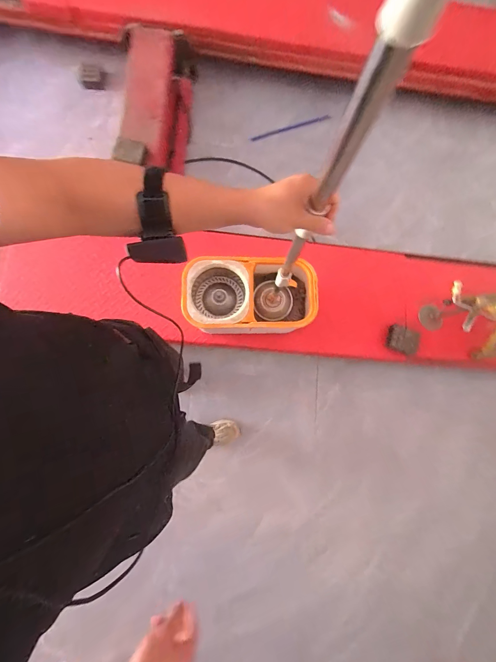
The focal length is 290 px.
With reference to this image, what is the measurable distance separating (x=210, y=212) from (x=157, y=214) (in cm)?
6.2

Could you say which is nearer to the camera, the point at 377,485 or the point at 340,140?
the point at 340,140

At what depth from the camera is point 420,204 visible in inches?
54.61

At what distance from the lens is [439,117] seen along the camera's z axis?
4.645 feet

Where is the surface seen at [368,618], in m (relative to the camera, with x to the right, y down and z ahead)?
(0.506, 1.198, 1.209)

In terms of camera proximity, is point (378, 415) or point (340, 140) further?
point (378, 415)

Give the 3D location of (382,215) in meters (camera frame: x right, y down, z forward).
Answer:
(0.633, -0.543, 1.304)

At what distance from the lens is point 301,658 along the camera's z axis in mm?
1179

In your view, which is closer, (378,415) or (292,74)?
(378,415)

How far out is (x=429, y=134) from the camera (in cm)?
140.8

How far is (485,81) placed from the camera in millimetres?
1329

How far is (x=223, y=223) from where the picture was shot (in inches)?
14.43

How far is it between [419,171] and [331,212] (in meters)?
1.433

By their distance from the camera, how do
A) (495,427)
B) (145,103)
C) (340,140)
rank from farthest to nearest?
(495,427) > (145,103) > (340,140)

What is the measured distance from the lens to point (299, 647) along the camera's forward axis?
1187 millimetres

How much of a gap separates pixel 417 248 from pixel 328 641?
1.764m

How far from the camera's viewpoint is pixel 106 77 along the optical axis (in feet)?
4.487

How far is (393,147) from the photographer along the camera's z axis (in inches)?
53.52

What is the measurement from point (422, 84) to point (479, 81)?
0.315 metres

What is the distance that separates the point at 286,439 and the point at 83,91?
1935 mm

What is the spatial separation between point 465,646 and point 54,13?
3135 mm

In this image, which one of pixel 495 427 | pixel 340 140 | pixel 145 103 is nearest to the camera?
pixel 340 140

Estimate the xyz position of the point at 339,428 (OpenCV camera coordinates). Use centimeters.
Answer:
(40.0, 42.0, 123.4)
